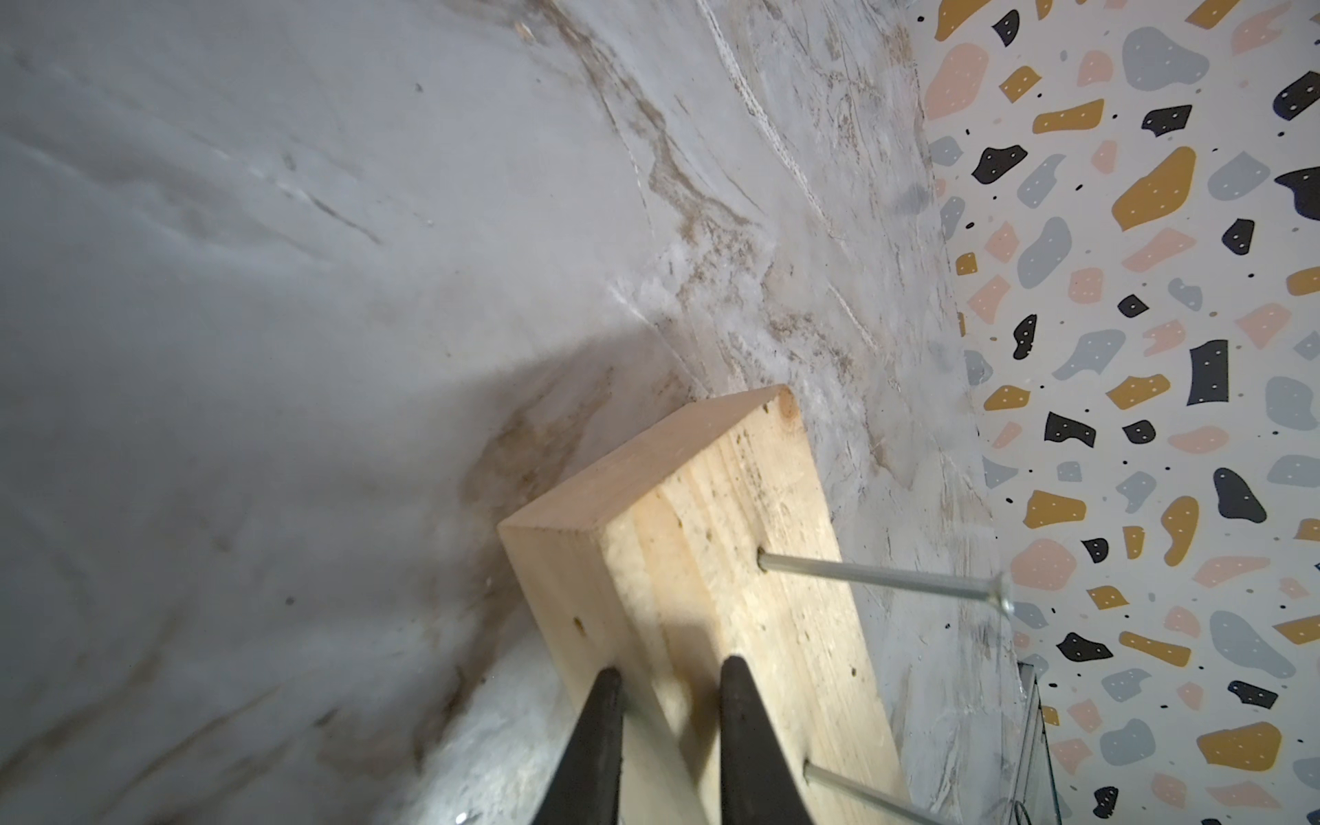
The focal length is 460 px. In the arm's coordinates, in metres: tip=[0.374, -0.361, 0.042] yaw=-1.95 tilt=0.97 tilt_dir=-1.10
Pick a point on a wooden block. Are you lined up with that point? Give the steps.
Wooden block: pixel (653, 597)
Going straight down, the gripper lands at: (652, 692)
Offset right in the picture ≈ -0.010 m
Offset up in the picture ≈ 0.020 m
Picture right, in the arm's axes = (cos(yaw), sin(yaw)) = (cos(-1.95), sin(-1.95)) = (-0.370, -0.929)
Picture up, in the arm's axes = (-sin(yaw), cos(yaw)) = (0.929, -0.370)
Move = offset right * picture right + offset up * picture up = -0.010 * (-0.370, -0.929) + 0.020 * (0.929, -0.370) = (0.022, 0.002) m
Goal = tip + move = (0.374, -0.361) + (0.022, 0.002) = (0.396, -0.359) m
Length of the move = sqrt(0.022^2 + 0.002^2) = 0.022 m
Lined up (within 0.02 m)? 0.022 >= 0.02, so no
